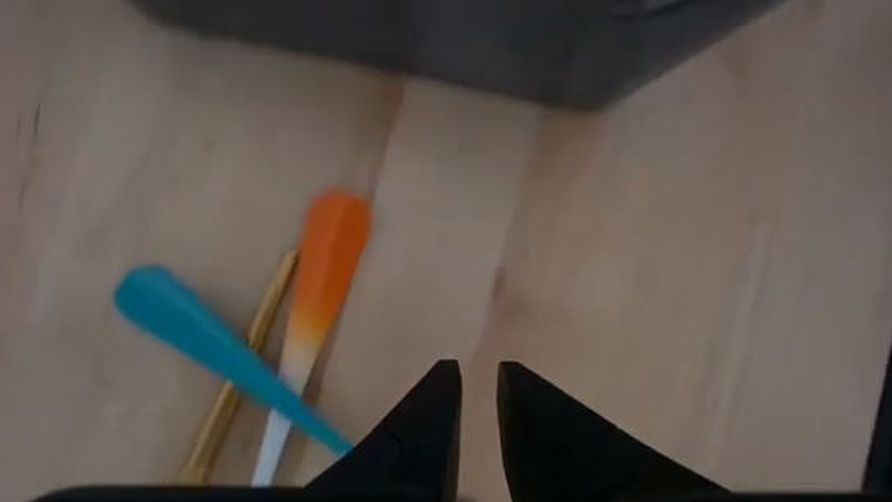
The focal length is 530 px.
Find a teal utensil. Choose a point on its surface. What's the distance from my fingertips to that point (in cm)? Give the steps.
Where the fingertips would meet: pixel (484, 389), depth ≈ 11.0 cm
Teal utensil: pixel (156, 301), depth ≈ 14.8 cm
Forward = object depth - fingertip depth = 14.8 - 11.0 = 3.8 cm
Right of the fingertips ≈ -8.9 cm
Down from the fingertips ≈ -1.8 cm
Distance = √(forward² + right² + down²) = √(3.8² + (-8.9)² + (-1.8)²) = 9.8 cm
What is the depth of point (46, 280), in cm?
15.6
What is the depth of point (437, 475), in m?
0.06
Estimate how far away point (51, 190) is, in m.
0.16
